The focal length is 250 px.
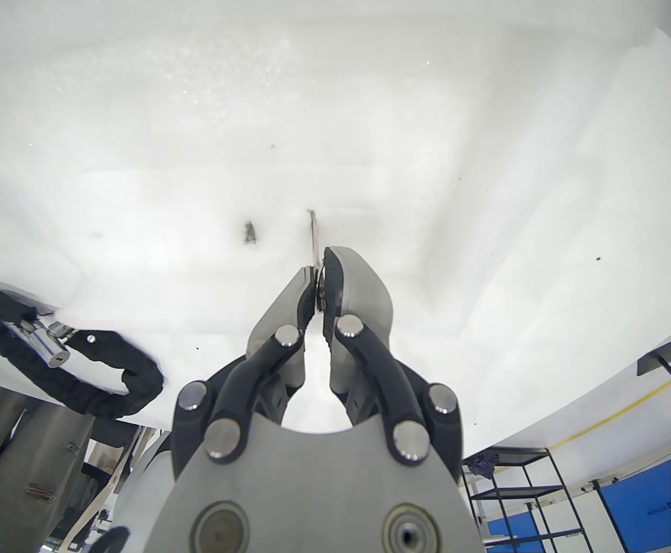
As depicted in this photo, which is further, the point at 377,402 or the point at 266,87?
the point at 266,87

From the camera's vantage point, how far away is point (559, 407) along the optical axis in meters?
0.303

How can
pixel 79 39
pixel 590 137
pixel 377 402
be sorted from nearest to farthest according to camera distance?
pixel 377 402 < pixel 79 39 < pixel 590 137

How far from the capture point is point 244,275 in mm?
193

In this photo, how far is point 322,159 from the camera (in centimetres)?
13.9

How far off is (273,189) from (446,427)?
14.1 centimetres

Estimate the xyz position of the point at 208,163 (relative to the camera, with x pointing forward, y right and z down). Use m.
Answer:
(0.143, -0.068, -0.061)

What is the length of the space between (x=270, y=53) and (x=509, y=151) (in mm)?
133

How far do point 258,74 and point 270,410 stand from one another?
5.64 inches

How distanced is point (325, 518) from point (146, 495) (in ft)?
2.118

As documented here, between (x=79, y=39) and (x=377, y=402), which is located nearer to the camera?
(x=377, y=402)

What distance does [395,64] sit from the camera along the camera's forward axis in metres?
0.111

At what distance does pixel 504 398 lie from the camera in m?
0.294

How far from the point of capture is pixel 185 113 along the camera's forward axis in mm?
127

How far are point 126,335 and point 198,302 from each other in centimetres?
10.4

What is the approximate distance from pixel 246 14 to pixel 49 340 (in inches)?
11.55

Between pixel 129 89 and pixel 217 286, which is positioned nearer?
pixel 129 89

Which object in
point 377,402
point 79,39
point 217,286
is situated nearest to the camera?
point 377,402

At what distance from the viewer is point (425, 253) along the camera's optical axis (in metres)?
0.174

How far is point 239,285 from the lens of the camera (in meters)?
0.200

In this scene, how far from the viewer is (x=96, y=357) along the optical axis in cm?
23.3

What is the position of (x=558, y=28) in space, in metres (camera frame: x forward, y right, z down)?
(0.096, 0.106, -0.110)

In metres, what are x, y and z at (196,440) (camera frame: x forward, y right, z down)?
(0.062, -0.033, 0.043)
